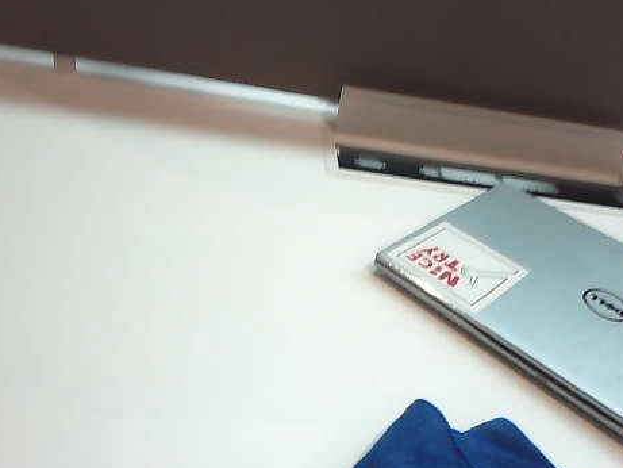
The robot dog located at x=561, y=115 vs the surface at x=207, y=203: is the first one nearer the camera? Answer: can't see any robot dog
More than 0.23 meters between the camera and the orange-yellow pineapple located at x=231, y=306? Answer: orange-yellow pineapple not visible
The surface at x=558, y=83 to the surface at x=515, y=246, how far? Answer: approximately 0.277 meters
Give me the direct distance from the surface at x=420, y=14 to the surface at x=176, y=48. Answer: approximately 0.277 meters
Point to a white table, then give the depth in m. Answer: x=116, y=336, 0.412 meters
